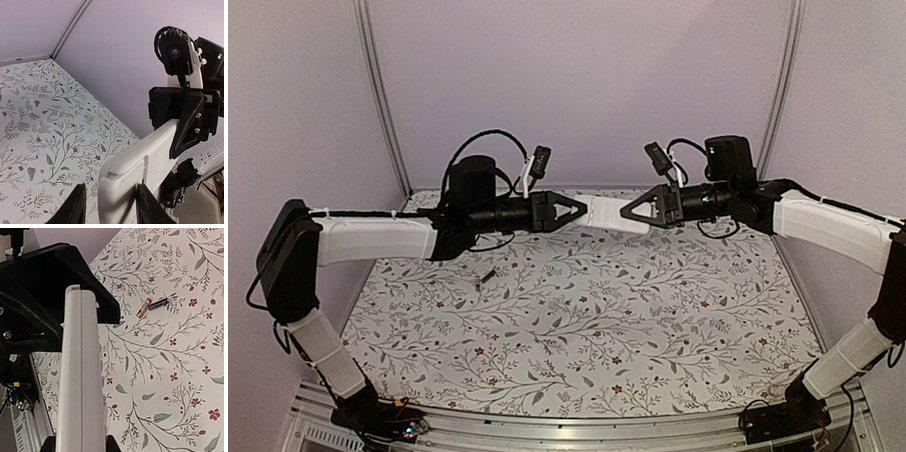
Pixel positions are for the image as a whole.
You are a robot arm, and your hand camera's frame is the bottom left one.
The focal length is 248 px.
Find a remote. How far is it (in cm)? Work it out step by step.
Pixel: (79, 364)
Opposite edges: (59, 389), (101, 389)
Size in the image = 101 - 59 = 42 px
Physical size ~ 1.5 cm
Depth = focal length * physical size / size in the image = 248 * 1.5 / 42 = 8.9 cm
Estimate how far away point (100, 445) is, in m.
0.071
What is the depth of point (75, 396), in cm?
8.4
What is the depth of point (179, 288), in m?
0.440
